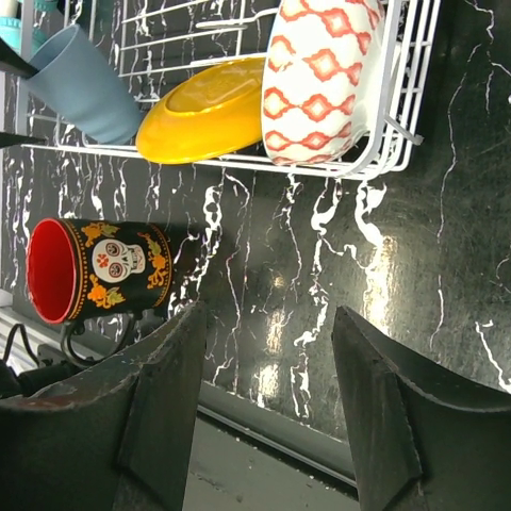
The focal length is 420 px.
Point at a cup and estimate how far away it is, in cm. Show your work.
Pixel: (76, 82)
Edge pixels: (59, 113), (113, 70)
Size in the image = √((113 - 59)² + (113 - 70)²) = 69 px
True size ≈ 6.9 cm
Depth = focal length × true size / size in the image = 420 × 6.9 / 69 = 42.0 cm
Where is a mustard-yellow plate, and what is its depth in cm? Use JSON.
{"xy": [208, 117], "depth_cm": 26.8}
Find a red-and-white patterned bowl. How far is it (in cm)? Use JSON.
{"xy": [319, 93], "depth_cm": 20.9}
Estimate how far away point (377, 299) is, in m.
0.32
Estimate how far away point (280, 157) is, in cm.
24.5
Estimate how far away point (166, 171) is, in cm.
46.5
